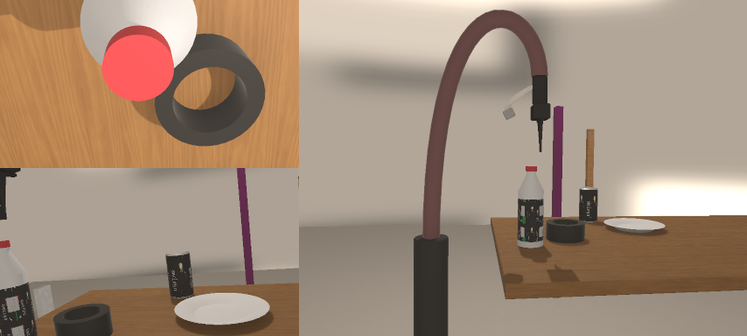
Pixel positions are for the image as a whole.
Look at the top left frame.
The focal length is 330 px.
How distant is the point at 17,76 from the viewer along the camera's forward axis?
367 mm

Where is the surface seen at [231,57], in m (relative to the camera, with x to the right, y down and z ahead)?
(0.078, -0.025, 0.310)

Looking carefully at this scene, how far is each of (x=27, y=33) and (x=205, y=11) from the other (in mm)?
186

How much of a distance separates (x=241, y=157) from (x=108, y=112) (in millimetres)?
184

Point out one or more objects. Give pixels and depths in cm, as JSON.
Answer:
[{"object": "bottle", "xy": [138, 47], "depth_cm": 13.2}]

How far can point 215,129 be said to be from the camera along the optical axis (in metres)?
0.35

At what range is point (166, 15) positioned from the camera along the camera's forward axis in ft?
0.53

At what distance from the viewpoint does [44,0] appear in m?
0.33

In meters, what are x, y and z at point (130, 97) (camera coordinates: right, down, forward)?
(-0.008, 0.006, 0.142)

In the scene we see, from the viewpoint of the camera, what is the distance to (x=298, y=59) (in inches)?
14.36

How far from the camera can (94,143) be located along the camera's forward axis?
40.9 centimetres

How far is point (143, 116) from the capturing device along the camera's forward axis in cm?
39.3

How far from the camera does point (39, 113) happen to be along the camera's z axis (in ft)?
1.27
